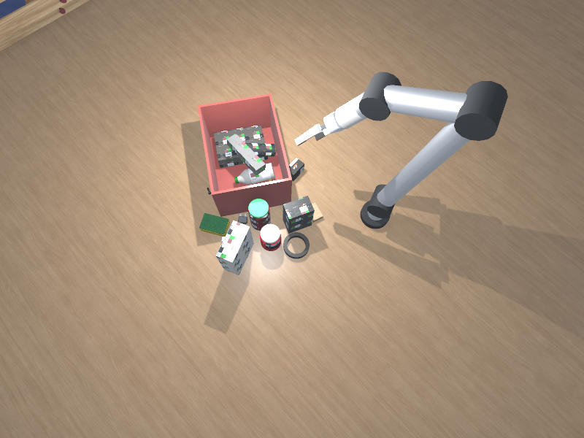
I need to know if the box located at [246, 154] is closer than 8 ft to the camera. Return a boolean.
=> true
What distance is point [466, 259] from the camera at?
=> 5.1 ft
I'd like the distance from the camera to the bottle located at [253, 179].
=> 5.2 ft
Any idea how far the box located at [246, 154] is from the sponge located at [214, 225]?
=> 1.0 ft
